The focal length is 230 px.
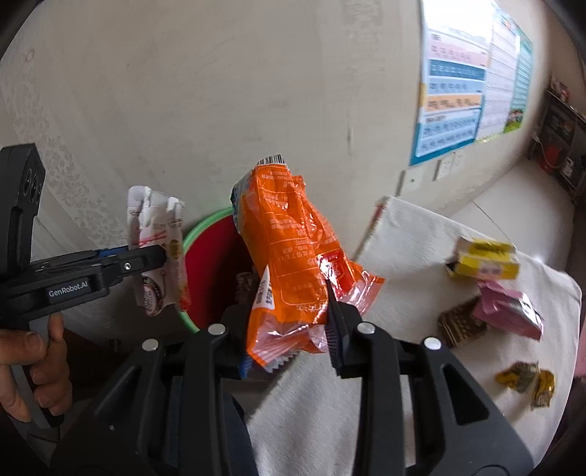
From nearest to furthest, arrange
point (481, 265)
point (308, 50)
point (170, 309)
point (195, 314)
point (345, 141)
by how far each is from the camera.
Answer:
point (481, 265) → point (308, 50) → point (195, 314) → point (345, 141) → point (170, 309)

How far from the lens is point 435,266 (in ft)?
0.914

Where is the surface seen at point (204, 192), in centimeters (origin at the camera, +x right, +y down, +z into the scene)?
(-14.3, -6.2, 34.7)

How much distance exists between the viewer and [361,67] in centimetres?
28.8

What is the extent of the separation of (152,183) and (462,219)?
115.6 centimetres

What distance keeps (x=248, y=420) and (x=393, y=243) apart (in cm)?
31.2

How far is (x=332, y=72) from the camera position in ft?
0.926

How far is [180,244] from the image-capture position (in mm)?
159

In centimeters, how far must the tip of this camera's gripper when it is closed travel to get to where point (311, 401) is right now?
17.0

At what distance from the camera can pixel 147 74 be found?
18.7cm

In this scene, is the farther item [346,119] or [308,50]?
[346,119]

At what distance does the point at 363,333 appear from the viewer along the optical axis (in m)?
0.074

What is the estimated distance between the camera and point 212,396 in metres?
0.046

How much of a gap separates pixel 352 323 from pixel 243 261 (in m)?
0.393

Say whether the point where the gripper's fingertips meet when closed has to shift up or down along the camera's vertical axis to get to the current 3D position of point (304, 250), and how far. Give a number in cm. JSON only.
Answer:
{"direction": "up", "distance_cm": 2.6}

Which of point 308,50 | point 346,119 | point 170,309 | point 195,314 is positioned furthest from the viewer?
point 170,309

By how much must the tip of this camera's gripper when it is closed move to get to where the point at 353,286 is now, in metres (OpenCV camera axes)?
(0.041, 0.002, 0.017)

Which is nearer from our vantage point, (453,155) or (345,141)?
(345,141)

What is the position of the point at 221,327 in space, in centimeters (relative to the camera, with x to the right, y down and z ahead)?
(-2.6, 3.7, 7.7)

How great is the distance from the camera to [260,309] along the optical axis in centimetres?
9.3

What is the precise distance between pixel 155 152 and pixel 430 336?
1.454ft

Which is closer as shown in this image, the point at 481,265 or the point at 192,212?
the point at 481,265

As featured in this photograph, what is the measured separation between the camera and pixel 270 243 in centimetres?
11.6

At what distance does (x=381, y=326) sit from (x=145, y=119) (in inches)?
15.88

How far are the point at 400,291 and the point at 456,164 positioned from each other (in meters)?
0.644

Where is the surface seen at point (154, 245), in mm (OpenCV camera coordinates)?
(-111, 12, 157)

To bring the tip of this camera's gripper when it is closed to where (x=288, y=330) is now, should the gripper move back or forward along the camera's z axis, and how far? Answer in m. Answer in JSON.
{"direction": "back", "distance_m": 0.033}
